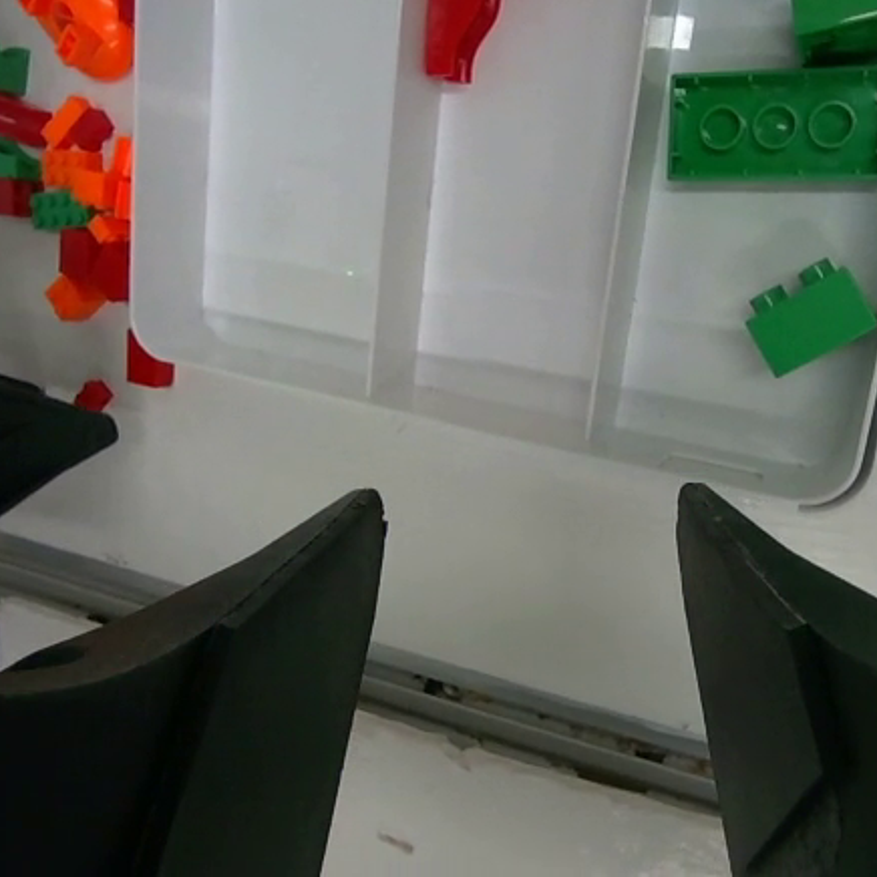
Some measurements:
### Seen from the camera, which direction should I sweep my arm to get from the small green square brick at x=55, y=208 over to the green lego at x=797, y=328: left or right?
right

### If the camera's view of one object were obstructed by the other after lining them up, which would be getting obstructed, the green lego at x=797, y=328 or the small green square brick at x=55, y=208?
the small green square brick

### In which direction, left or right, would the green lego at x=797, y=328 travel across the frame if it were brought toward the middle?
left

